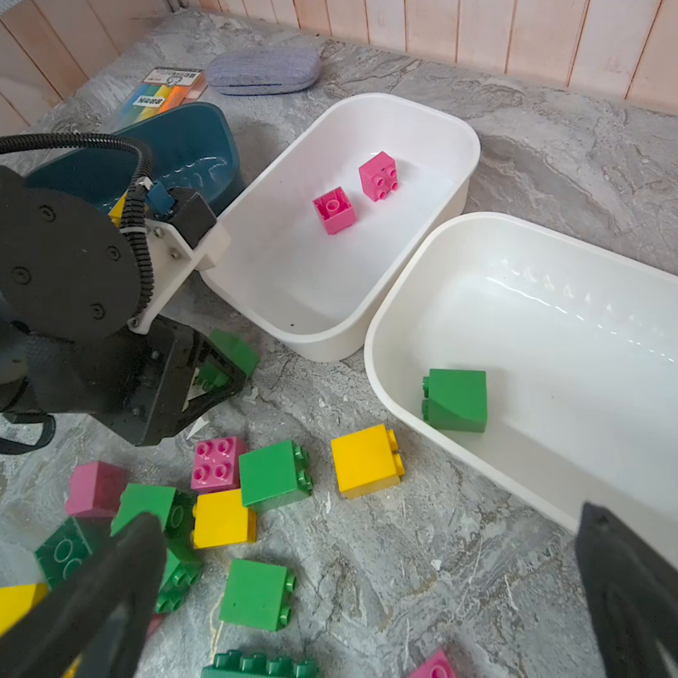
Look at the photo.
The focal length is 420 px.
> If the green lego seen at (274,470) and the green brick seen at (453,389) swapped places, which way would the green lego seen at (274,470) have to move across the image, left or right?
right
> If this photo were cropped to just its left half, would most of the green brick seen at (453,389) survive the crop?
no
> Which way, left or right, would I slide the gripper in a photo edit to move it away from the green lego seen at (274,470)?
right
